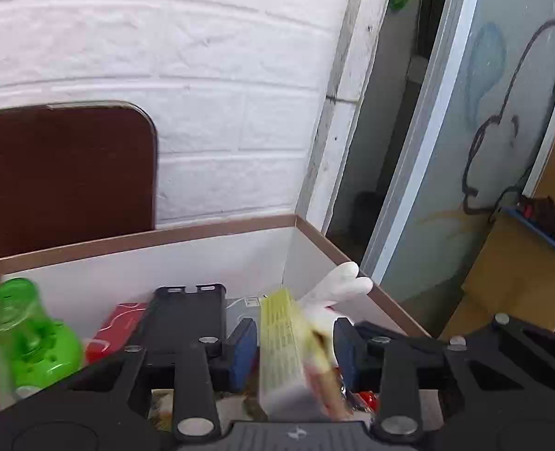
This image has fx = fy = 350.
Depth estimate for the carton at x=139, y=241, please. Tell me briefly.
The carton at x=139, y=241 sits about 27.7 cm away.
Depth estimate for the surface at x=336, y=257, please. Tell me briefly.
The surface at x=336, y=257 sits about 32.4 cm away.
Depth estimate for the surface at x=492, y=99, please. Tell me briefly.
The surface at x=492, y=99 sits about 55.9 cm away.
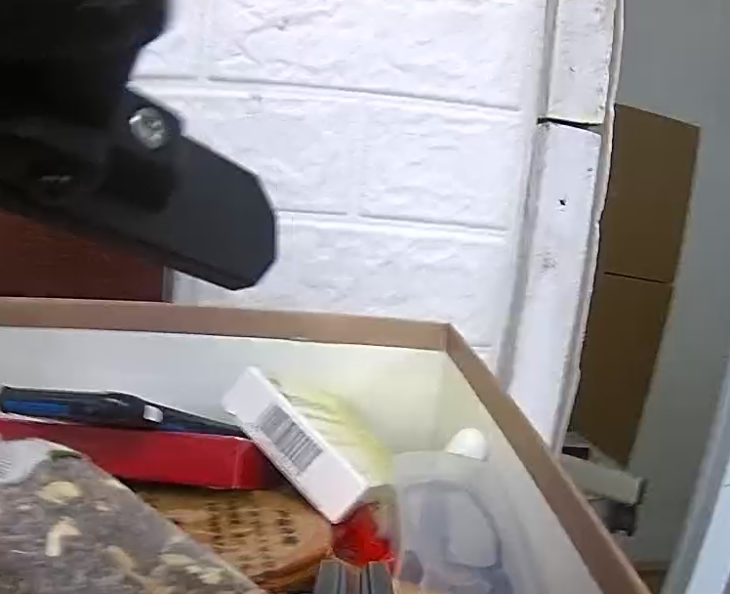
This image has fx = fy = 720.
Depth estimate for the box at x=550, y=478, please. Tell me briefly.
The box at x=550, y=478 sits about 23.6 cm away.
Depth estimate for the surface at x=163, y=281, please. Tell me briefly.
The surface at x=163, y=281 sits about 37.7 cm away.
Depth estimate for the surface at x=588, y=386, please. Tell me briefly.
The surface at x=588, y=386 sits about 145.5 cm away.
